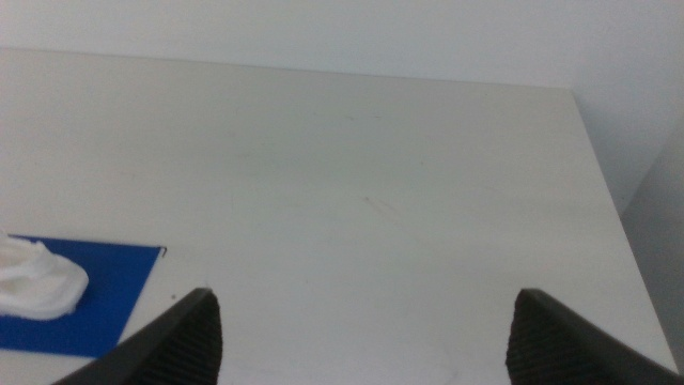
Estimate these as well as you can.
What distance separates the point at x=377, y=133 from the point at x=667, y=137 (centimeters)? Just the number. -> 39.7
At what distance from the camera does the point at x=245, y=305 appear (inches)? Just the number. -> 14.8
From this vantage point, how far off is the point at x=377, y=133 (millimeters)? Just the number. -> 533
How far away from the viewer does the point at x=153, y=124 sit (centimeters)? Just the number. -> 53.2
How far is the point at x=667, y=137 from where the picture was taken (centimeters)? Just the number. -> 63.2
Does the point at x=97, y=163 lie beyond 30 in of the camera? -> No
